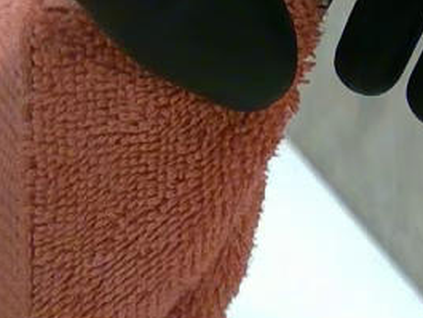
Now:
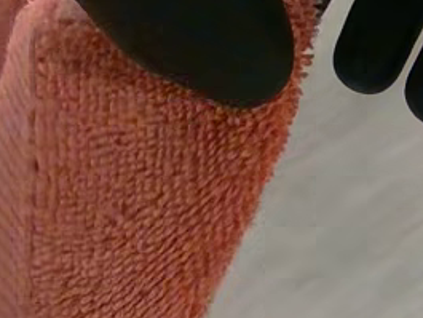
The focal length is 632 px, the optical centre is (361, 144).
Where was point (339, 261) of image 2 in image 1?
out of view
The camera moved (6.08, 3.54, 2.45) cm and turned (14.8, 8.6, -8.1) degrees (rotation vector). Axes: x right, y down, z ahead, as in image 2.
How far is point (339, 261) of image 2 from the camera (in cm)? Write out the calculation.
Match in image 1: out of view, so can't triangulate
Estimated depth: about 62.1 cm
